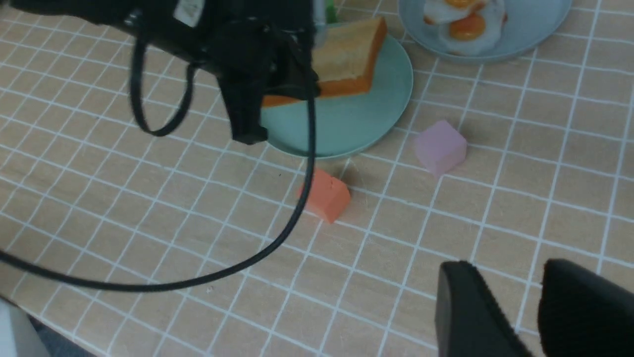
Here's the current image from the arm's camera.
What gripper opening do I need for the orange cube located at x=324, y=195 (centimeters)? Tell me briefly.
4.2 cm
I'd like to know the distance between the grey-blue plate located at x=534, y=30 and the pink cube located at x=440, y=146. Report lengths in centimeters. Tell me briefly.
Close to 19.0 cm.
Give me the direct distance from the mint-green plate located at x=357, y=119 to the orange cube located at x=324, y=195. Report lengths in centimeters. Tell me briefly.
About 11.3 cm apart.
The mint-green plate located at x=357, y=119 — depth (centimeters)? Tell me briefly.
48.9 cm, roughly.
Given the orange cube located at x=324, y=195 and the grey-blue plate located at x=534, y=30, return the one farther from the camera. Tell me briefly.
Probably the grey-blue plate.
